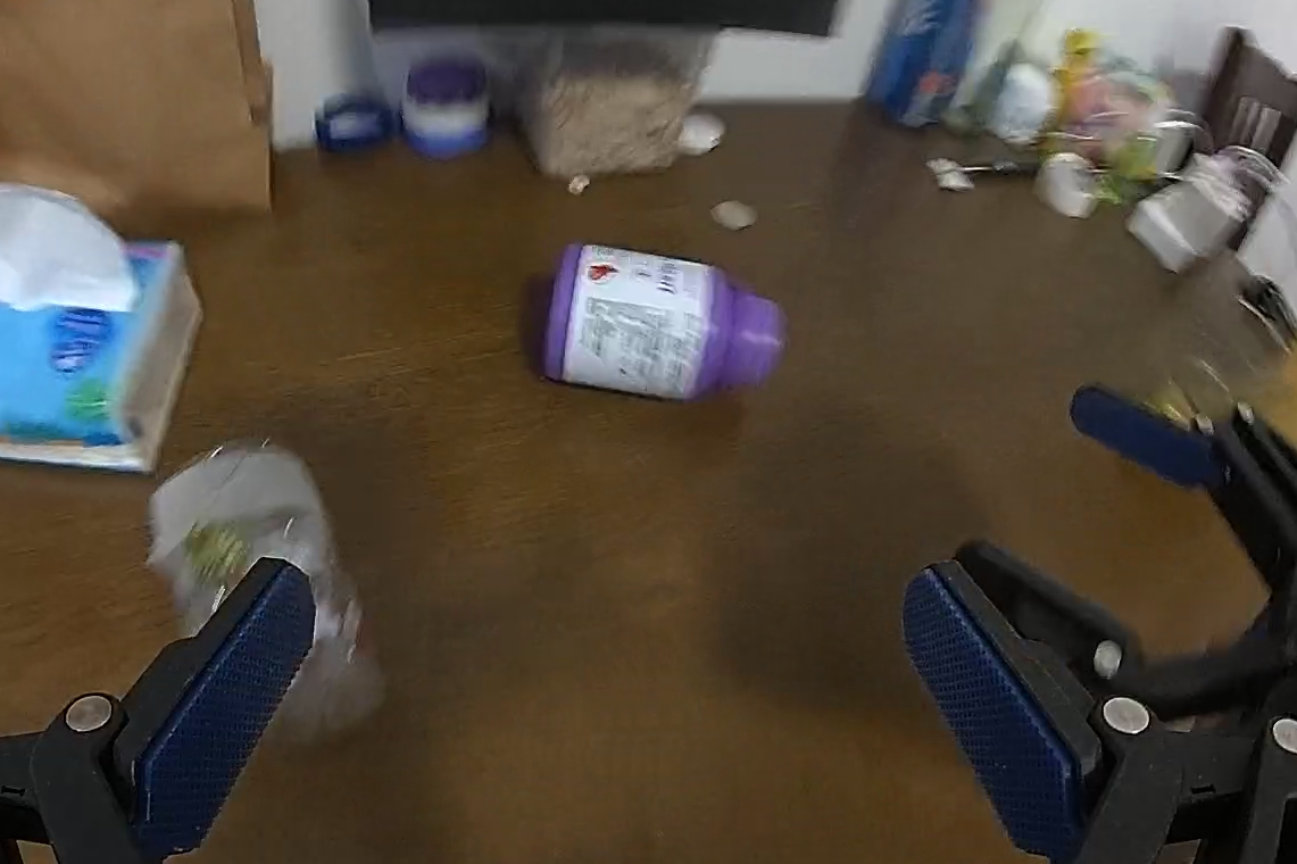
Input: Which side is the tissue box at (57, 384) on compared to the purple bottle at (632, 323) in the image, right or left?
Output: Left
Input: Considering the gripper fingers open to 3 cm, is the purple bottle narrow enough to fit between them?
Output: No
